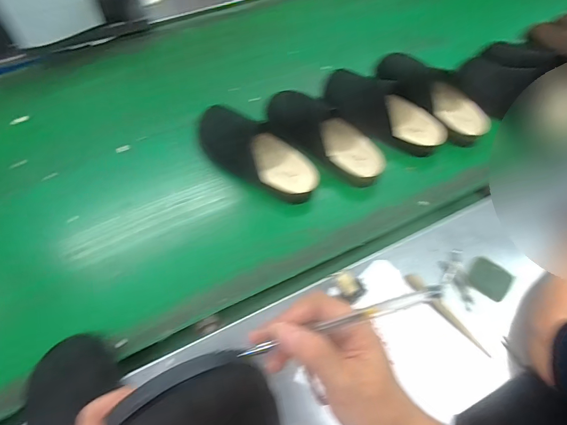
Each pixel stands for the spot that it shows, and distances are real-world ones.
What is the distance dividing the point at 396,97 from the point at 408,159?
13.4 cm

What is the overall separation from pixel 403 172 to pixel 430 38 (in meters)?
0.49

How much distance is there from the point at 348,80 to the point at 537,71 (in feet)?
1.30

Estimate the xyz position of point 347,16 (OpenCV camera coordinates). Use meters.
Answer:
(0.173, -0.534, 1.007)

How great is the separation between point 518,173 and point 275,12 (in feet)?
2.37

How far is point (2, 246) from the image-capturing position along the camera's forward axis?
62.9cm

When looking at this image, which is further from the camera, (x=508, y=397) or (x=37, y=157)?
(x=37, y=157)

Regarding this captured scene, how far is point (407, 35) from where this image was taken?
0.97 meters

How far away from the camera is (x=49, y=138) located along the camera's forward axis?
2.475 feet

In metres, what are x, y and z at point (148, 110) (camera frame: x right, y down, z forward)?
(-0.286, -0.217, 0.786)

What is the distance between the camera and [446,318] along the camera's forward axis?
0.56 metres

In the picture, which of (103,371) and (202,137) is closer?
(103,371)

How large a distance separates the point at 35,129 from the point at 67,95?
102 mm

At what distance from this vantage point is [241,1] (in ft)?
3.29

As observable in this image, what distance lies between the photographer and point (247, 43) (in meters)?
0.93

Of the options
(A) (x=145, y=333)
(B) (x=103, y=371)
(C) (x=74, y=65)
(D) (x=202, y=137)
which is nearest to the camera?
(B) (x=103, y=371)

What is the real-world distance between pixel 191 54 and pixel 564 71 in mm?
830

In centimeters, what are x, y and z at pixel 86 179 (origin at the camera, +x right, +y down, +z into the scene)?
(-37.5, -6.2, 70.4)

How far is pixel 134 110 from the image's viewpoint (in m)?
0.79

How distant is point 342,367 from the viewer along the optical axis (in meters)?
0.23

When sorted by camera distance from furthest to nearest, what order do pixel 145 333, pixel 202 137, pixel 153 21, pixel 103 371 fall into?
pixel 153 21
pixel 202 137
pixel 145 333
pixel 103 371

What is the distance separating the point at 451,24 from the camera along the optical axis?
3.207 feet

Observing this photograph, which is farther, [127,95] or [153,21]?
[153,21]
